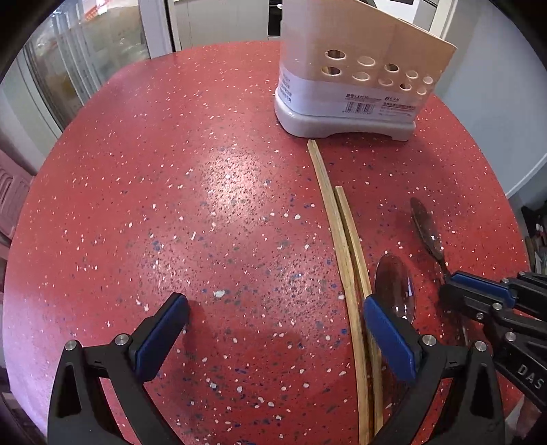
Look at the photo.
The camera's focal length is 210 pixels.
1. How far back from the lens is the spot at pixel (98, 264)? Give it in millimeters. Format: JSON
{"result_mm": 118}
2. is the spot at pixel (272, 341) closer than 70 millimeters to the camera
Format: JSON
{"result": false}
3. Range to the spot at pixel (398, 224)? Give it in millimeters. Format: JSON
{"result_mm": 142}
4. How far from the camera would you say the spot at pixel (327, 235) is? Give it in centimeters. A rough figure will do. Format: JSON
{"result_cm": 14}
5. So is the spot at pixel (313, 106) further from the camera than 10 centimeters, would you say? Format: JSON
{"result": true}
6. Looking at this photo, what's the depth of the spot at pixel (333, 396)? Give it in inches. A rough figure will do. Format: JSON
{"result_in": 4}
